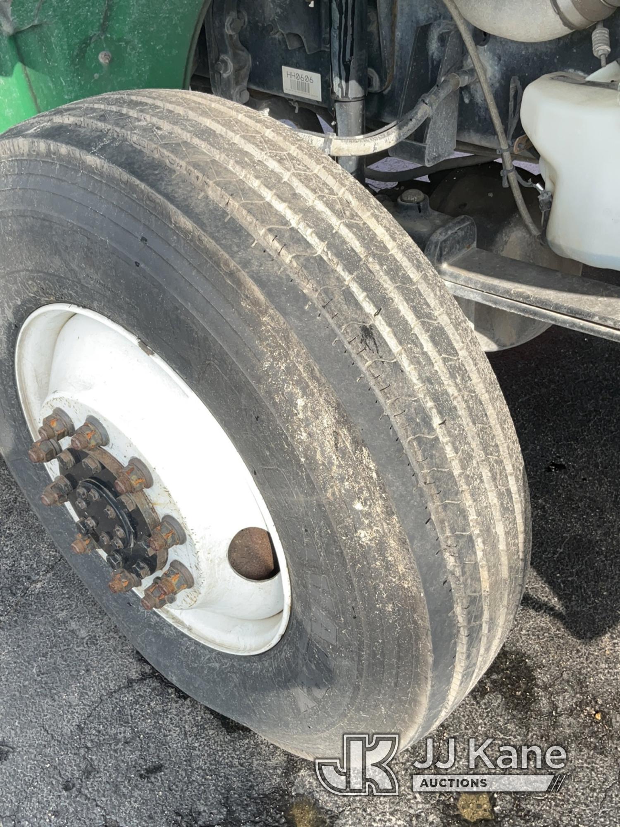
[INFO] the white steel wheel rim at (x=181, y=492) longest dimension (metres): 0.56
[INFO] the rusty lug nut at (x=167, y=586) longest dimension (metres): 0.08
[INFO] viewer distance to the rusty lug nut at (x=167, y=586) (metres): 1.71
